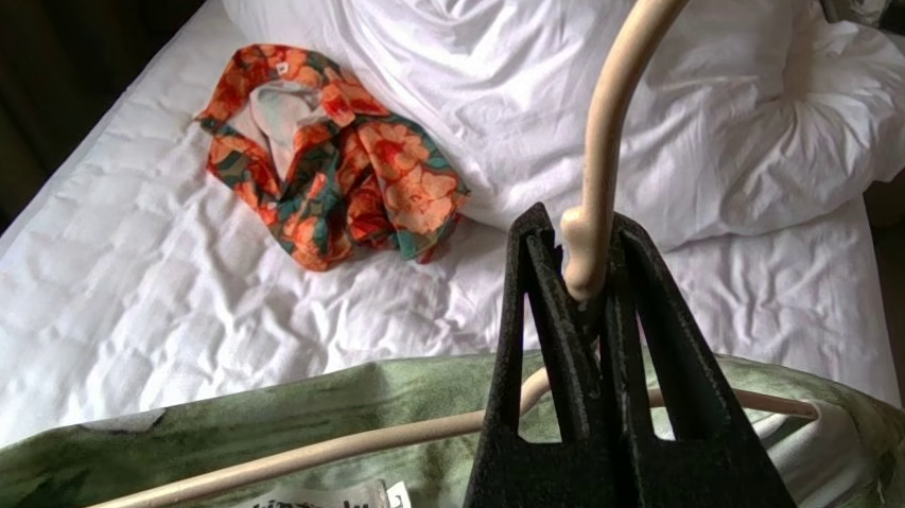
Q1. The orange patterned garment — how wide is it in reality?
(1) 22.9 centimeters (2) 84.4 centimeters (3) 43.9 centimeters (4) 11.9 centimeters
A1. (1)

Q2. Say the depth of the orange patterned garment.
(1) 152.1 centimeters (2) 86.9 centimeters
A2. (2)

